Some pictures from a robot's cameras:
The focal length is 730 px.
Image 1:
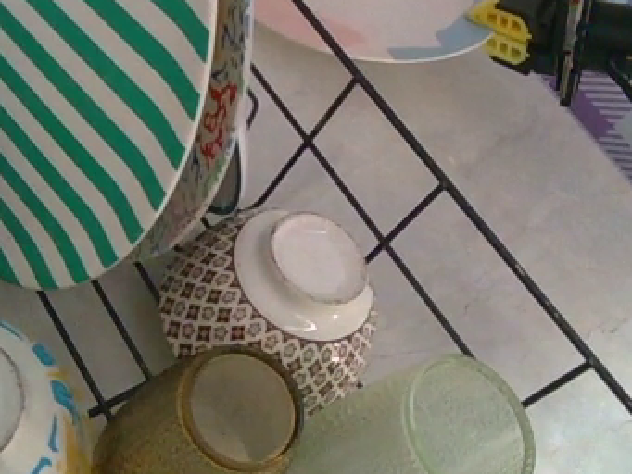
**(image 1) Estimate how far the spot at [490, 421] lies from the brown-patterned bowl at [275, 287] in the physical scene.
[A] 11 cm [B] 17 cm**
[A] 11 cm

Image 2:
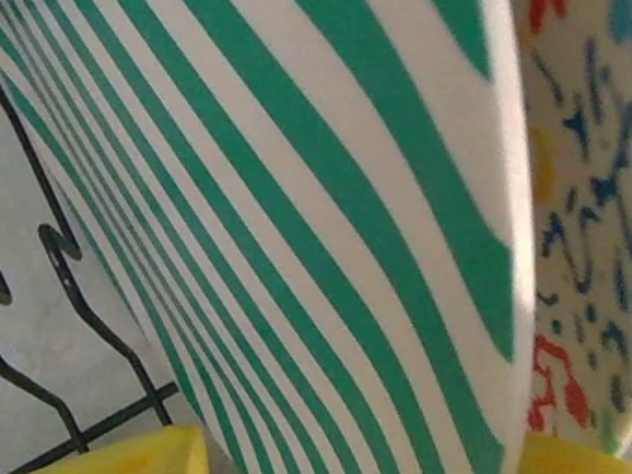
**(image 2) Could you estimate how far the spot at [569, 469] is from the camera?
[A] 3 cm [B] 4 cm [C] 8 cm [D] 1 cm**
[C] 8 cm

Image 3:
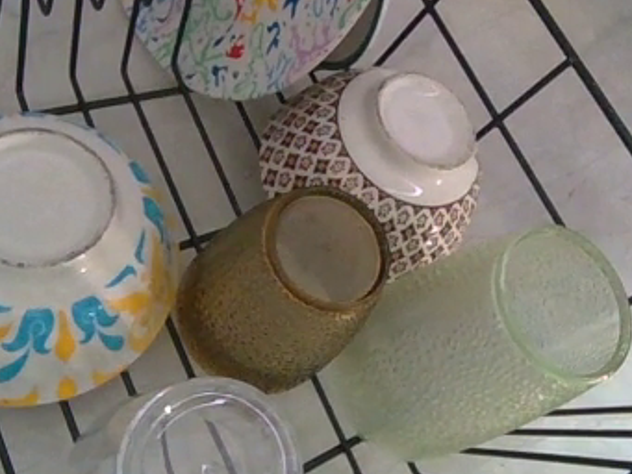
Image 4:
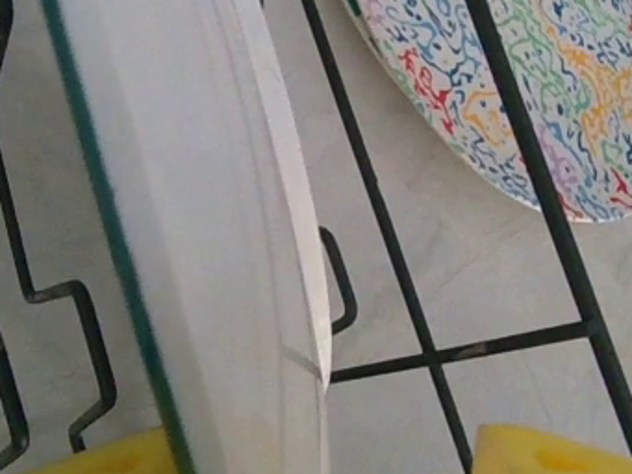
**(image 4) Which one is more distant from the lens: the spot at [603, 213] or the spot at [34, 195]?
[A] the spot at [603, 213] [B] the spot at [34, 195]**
[A] the spot at [603, 213]

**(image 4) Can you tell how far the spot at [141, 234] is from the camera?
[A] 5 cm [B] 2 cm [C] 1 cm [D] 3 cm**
[A] 5 cm

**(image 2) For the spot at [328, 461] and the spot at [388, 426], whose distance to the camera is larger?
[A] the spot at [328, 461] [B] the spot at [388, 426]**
[A] the spot at [328, 461]

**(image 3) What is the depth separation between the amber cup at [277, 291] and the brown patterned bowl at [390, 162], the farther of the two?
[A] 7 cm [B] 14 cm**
[A] 7 cm

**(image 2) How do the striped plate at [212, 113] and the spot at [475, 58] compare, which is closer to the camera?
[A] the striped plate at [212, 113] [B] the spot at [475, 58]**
[B] the spot at [475, 58]

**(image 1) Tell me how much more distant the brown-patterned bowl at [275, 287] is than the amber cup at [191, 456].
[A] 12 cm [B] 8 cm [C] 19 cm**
[B] 8 cm

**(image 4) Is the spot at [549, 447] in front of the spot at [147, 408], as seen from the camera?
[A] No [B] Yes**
[B] Yes

